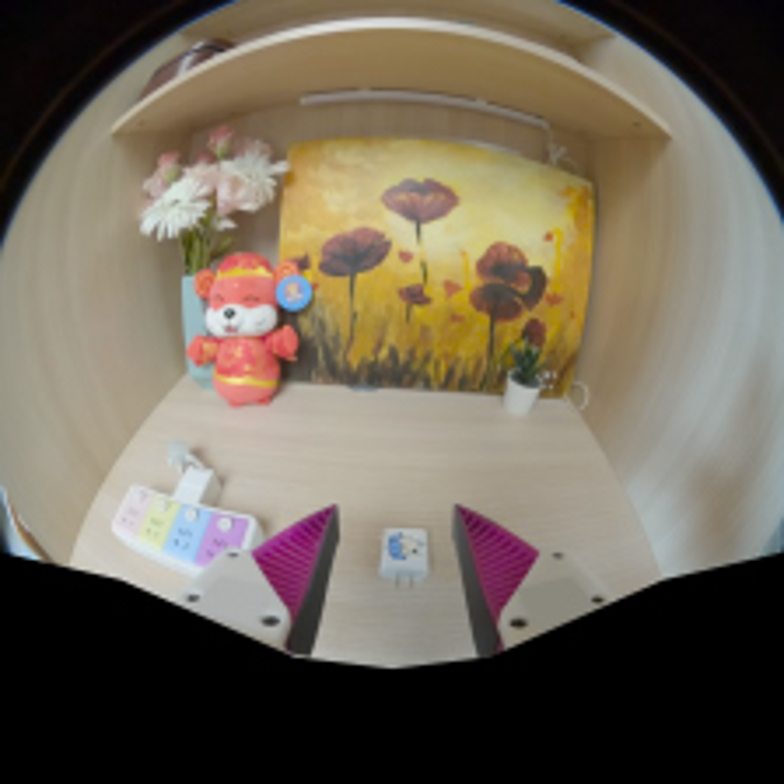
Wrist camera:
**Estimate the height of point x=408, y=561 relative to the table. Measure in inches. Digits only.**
1.1

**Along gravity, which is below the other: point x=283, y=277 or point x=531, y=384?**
point x=531, y=384

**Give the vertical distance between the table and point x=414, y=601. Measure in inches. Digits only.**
0.0

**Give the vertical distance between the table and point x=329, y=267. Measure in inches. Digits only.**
8.1

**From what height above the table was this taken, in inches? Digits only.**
12.1

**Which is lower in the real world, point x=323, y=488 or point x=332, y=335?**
point x=323, y=488

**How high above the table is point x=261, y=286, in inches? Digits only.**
7.6

